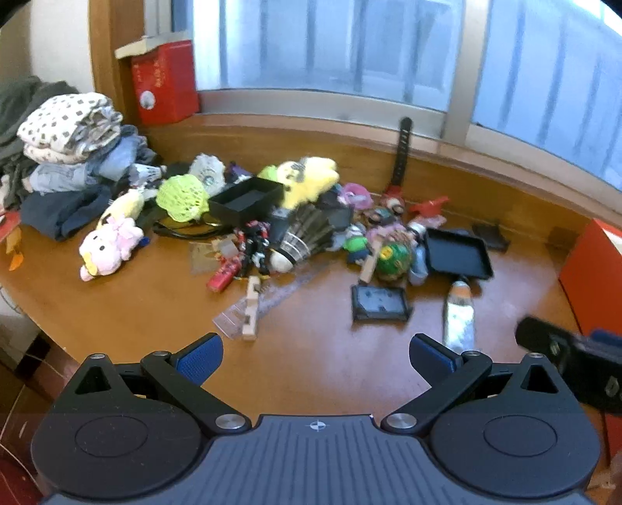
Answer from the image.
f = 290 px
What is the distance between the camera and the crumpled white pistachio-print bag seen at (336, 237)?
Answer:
I don't see a crumpled white pistachio-print bag.
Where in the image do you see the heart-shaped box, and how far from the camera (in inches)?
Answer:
I don't see the heart-shaped box anywhere in the frame.
